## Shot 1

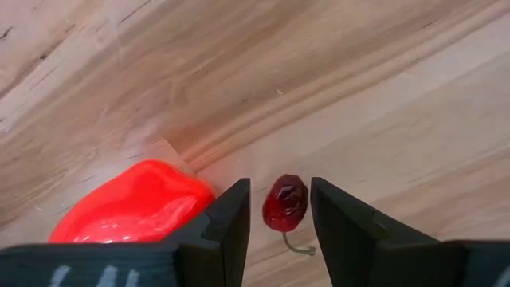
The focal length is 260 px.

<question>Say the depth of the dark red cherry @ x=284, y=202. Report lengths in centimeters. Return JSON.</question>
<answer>{"result_cm": 10.6}</answer>
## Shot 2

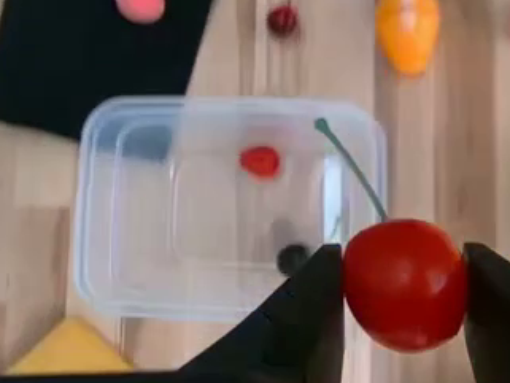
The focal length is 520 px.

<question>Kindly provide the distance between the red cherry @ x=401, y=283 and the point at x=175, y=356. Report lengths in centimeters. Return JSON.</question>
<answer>{"result_cm": 32.4}</answer>
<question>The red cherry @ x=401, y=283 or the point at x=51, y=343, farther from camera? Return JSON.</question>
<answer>{"result": "point at x=51, y=343"}</answer>
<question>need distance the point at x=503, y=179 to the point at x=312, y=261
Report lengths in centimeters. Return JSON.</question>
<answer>{"result_cm": 29.7}</answer>
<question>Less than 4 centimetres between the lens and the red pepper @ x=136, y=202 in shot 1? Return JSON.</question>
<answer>{"result": false}</answer>
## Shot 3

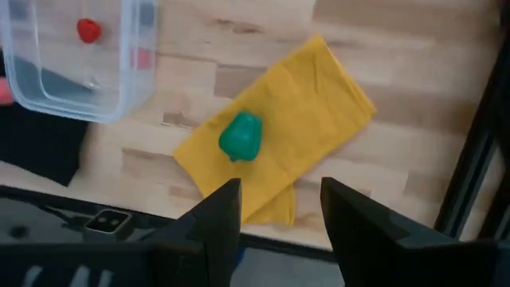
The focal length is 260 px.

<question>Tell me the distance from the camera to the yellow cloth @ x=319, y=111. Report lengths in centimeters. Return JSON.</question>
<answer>{"result_cm": 30.0}</answer>
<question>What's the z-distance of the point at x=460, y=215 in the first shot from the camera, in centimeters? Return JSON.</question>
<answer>{"result_cm": 11.9}</answer>
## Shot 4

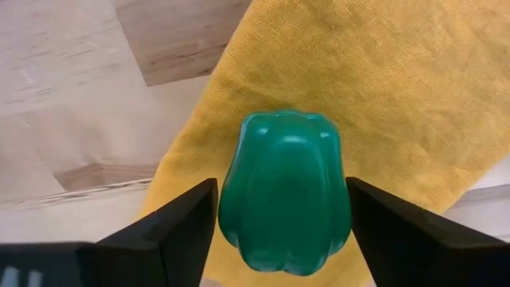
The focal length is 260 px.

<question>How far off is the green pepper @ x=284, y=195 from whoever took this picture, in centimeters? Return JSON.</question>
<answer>{"result_cm": 7.9}</answer>
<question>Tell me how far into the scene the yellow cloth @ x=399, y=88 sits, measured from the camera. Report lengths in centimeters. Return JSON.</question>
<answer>{"result_cm": 9.2}</answer>
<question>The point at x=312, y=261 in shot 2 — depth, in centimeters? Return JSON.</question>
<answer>{"result_cm": 9.7}</answer>
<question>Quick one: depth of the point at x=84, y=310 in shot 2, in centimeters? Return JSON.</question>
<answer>{"result_cm": 40.5}</answer>
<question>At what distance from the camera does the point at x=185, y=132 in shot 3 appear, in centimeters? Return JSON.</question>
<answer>{"result_cm": 33.8}</answer>
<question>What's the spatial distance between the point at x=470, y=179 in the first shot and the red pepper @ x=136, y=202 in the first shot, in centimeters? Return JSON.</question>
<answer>{"result_cm": 13.6}</answer>
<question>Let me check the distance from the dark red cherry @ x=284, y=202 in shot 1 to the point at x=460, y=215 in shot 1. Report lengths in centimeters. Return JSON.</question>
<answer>{"result_cm": 8.5}</answer>
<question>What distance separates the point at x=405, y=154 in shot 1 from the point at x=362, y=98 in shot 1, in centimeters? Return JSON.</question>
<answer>{"result_cm": 3.3}</answer>
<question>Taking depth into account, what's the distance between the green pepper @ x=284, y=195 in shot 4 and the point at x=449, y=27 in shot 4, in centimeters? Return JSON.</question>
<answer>{"result_cm": 7.6}</answer>
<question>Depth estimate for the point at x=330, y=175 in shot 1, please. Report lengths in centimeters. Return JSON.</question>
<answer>{"result_cm": 11.8}</answer>
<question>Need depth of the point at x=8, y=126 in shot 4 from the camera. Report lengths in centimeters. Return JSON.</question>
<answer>{"result_cm": 11.1}</answer>
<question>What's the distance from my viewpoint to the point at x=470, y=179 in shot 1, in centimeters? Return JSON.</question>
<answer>{"result_cm": 11.3}</answer>
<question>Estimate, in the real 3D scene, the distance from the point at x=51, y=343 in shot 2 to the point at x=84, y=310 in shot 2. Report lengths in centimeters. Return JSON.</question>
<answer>{"result_cm": 2.9}</answer>
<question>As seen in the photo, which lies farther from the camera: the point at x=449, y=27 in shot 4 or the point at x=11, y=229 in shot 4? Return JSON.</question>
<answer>{"result": "point at x=11, y=229 in shot 4"}</answer>
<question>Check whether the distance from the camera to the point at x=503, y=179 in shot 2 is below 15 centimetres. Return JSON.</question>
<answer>{"result": false}</answer>
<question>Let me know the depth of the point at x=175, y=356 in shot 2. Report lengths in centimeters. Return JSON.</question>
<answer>{"result_cm": 38.6}</answer>
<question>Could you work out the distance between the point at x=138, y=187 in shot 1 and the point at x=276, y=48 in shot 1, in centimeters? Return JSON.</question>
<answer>{"result_cm": 6.8}</answer>
